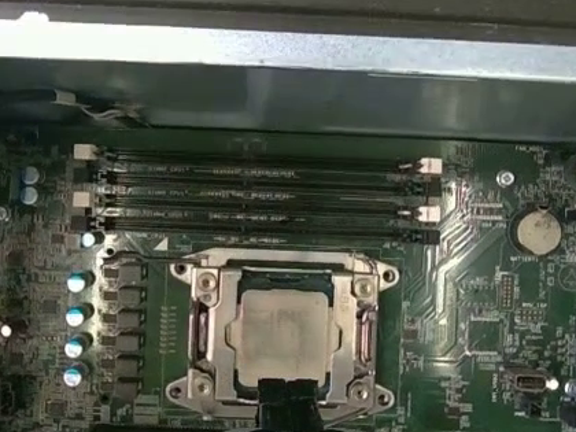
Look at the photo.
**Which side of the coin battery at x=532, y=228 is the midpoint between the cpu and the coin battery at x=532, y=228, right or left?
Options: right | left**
left

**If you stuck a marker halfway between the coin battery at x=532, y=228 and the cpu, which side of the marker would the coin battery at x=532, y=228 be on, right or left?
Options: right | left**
right

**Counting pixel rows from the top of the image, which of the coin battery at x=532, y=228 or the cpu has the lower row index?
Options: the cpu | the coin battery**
the coin battery

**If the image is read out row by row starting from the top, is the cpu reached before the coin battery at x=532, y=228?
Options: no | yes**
no

